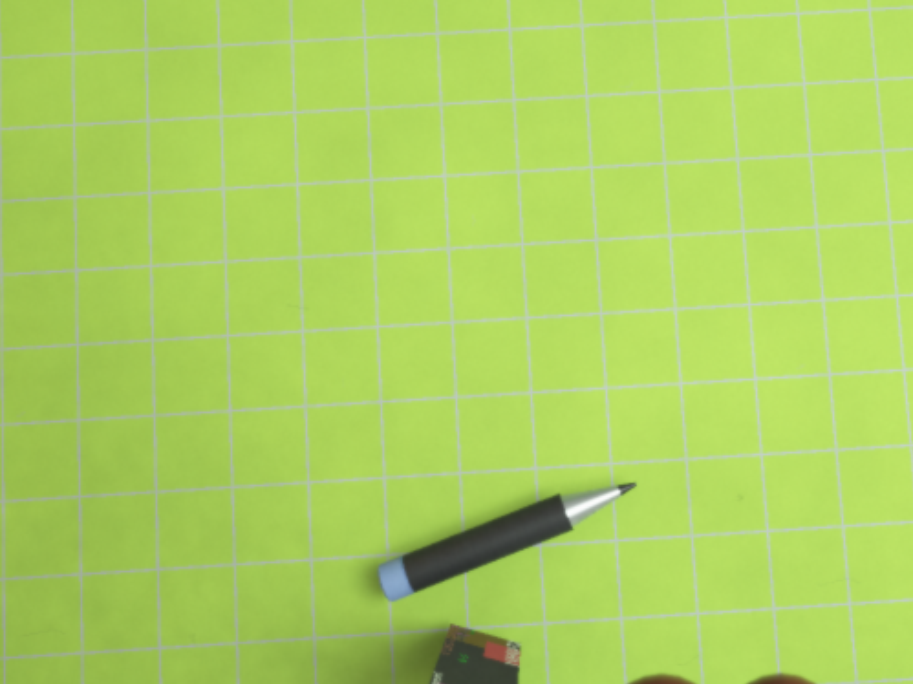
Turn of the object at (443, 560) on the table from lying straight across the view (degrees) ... 21 deg
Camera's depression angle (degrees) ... 84 deg
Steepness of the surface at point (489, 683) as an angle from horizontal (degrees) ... 90 deg
